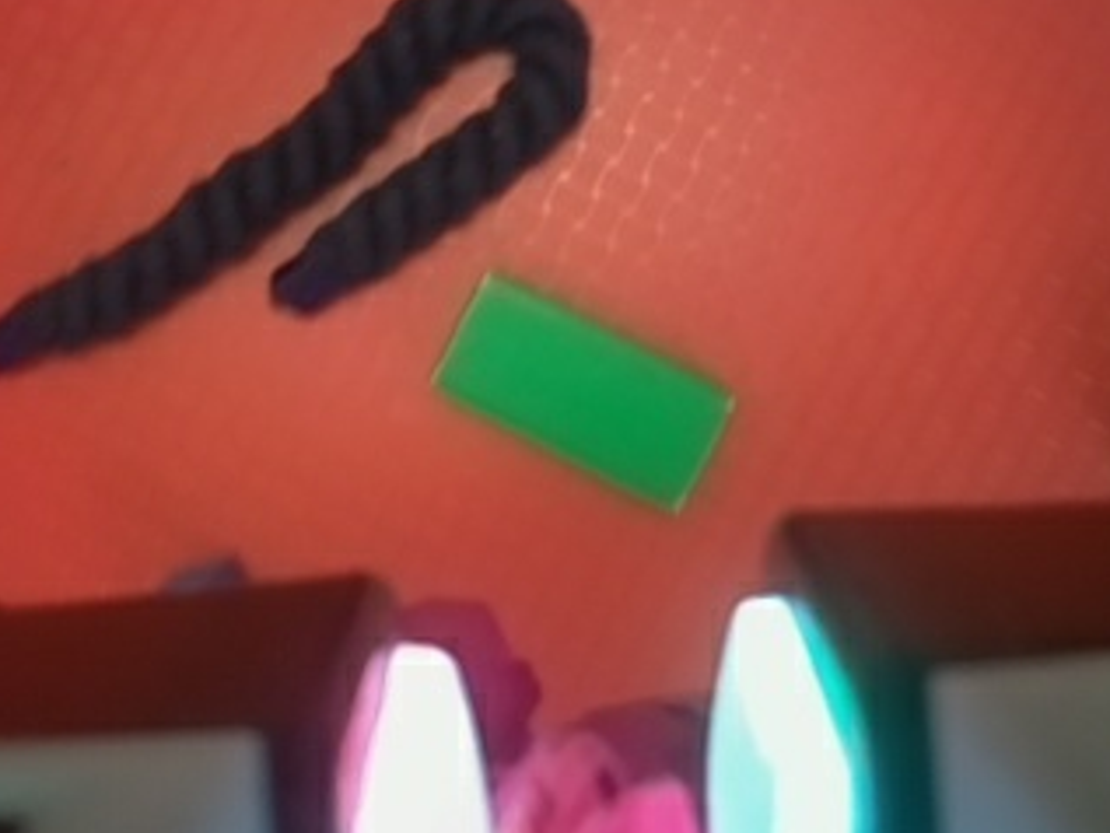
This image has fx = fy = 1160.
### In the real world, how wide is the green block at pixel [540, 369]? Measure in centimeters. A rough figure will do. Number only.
3

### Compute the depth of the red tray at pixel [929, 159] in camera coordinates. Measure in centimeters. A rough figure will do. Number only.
26

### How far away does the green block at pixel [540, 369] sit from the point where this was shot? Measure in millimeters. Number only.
247

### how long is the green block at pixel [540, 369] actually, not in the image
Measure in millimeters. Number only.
59

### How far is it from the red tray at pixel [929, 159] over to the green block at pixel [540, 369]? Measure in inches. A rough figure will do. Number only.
4

